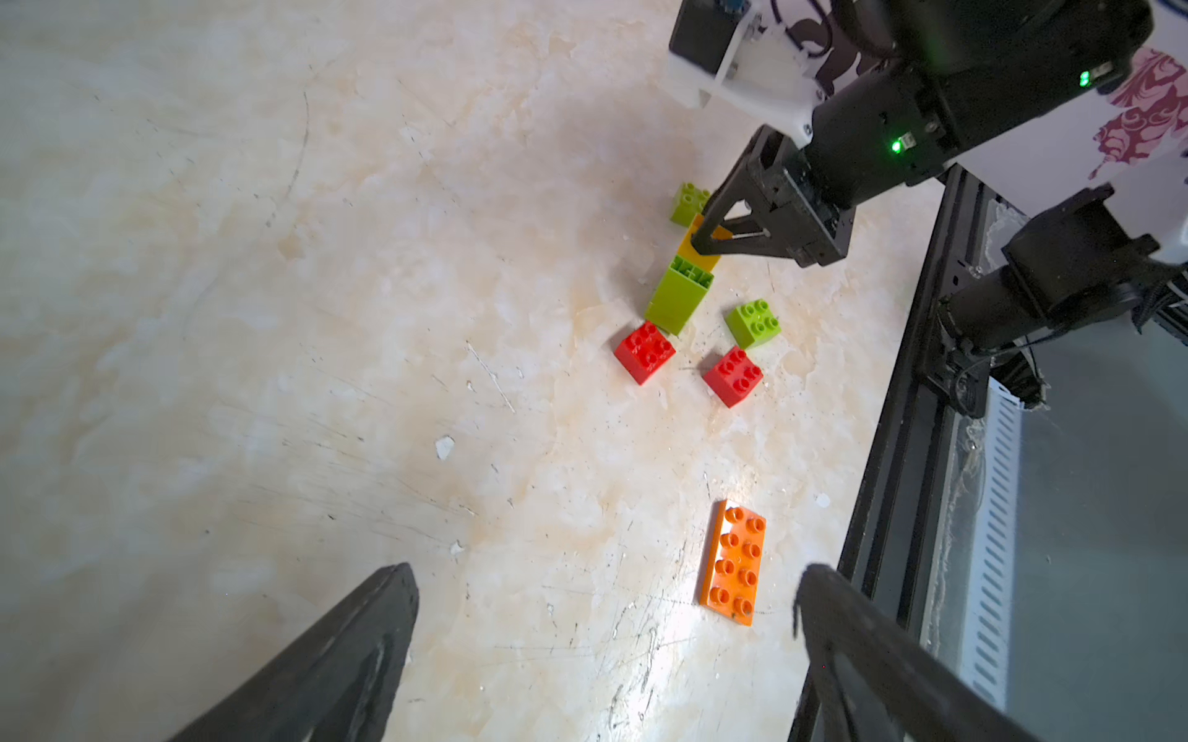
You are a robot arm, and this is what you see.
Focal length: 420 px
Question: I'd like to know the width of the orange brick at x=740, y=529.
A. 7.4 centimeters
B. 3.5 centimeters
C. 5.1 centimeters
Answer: B.

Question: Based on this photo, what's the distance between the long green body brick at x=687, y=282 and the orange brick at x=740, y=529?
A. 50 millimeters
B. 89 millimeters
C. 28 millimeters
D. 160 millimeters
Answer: D.

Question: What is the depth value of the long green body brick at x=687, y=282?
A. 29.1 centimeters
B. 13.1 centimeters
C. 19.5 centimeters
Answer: A.

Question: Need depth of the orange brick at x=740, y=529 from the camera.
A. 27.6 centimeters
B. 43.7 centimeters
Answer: A.

